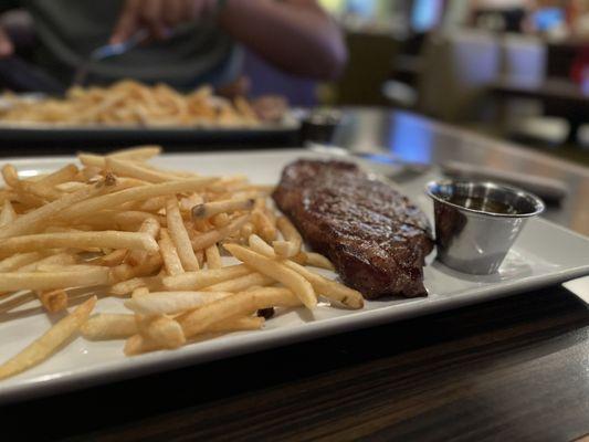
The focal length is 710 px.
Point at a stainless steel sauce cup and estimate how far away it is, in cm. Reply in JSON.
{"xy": [479, 225], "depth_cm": 38.5}
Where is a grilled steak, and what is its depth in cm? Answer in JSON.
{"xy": [358, 225], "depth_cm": 39.0}
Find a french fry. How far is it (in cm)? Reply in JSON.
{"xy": [134, 196], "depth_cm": 36.3}
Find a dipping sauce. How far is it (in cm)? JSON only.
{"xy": [482, 204], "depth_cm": 42.2}
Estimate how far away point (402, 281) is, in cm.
35.5
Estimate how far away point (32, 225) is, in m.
0.347
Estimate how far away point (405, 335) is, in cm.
35.1
